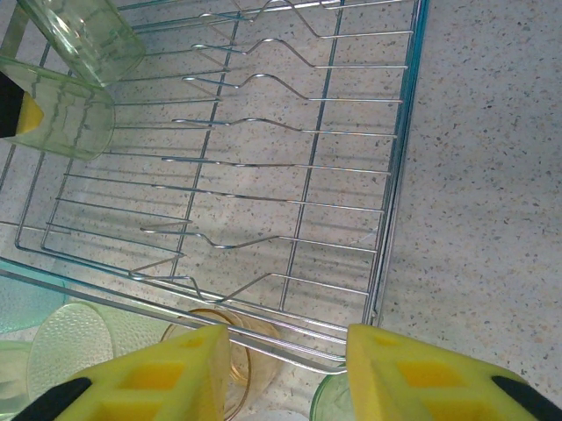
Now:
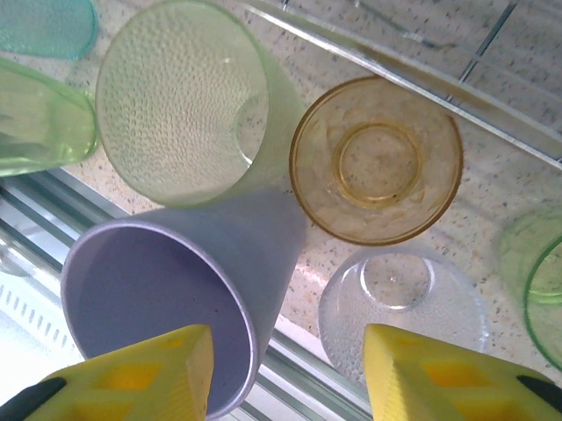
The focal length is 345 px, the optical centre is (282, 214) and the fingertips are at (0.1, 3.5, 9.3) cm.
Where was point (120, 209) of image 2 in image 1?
out of view
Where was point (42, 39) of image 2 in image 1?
[28, 317]
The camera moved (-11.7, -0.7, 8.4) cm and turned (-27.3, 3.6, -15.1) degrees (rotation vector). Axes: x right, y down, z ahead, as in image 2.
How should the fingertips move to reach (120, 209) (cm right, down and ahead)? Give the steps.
In image 1: out of view, so can't triangulate
Estimated depth ≈ 28.6 cm
Right of the camera = (x - centre x) × depth / focal length = (120 - 282) × 28.6 / 345 = -13.4 cm
Down from the camera = (y - centre y) × depth / focal length = (209 - 214) × 28.6 / 345 = -0.4 cm
Offset = (right, down, depth) - fingertips = (-13.4, -0.4, 28.6) - (0.1, 3.5, 9.3) = (-13.5, -3.9, 19.3) cm
Would the fingertips close on that exact spot? no
